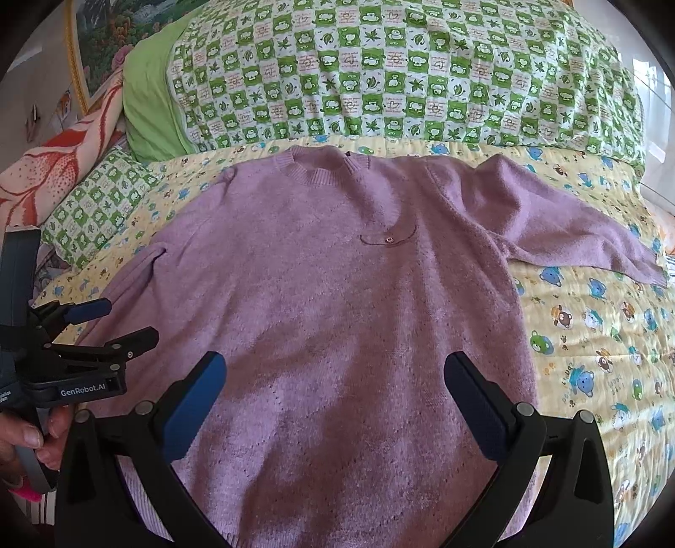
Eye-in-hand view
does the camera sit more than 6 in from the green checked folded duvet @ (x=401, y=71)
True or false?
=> True.
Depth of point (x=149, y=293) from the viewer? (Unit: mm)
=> Somewhere near 301 mm.
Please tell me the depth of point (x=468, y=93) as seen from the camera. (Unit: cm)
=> 35.2 cm from the camera.
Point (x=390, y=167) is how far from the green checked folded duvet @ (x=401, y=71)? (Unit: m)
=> It comes to 0.215 m.
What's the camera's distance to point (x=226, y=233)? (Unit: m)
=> Point (x=226, y=233) sits about 0.355 m away.
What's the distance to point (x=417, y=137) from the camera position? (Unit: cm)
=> It's about 45.5 cm away.
